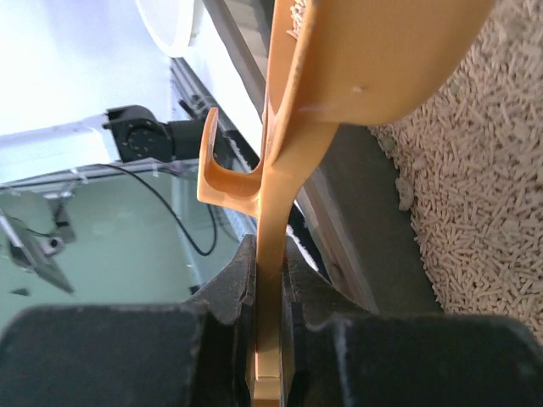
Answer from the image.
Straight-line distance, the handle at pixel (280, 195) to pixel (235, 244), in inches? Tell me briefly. 18.2in
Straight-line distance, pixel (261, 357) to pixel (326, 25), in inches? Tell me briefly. 4.1in
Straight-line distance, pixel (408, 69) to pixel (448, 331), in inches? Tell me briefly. 2.2in
